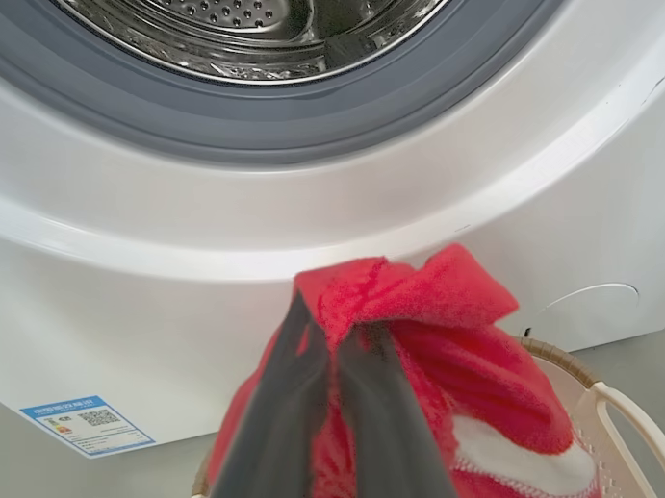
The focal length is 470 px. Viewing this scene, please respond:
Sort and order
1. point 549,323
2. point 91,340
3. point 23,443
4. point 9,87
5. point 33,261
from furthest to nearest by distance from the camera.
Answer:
point 23,443 > point 549,323 > point 91,340 > point 33,261 > point 9,87

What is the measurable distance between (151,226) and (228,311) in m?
0.08

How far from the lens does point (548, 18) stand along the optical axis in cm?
21.3

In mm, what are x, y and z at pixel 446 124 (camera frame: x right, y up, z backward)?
(63, 69, -253)

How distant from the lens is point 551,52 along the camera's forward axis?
228 mm

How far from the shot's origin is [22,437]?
0.49 meters

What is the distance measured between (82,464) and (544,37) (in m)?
0.52

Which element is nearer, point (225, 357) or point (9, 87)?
point (9, 87)

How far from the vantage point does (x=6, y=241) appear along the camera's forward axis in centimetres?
24.5

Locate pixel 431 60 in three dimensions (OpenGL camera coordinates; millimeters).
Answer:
(51, 97, -232)

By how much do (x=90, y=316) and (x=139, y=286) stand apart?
1.75 inches

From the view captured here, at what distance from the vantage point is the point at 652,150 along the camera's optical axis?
26.2 centimetres

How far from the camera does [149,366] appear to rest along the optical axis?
13.90 inches

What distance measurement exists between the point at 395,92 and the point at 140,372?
0.895 feet

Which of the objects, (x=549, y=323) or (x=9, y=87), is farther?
(x=549, y=323)

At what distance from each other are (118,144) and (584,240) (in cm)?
29.6

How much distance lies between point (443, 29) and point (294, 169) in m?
0.11

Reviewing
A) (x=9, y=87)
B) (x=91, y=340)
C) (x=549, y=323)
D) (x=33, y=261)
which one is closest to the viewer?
(x=9, y=87)

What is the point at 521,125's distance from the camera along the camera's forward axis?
0.849ft

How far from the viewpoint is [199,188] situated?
0.855 ft

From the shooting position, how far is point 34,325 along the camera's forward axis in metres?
0.30

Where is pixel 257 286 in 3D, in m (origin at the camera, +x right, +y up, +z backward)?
(-0.047, -0.024, -0.300)

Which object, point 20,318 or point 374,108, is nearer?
point 374,108
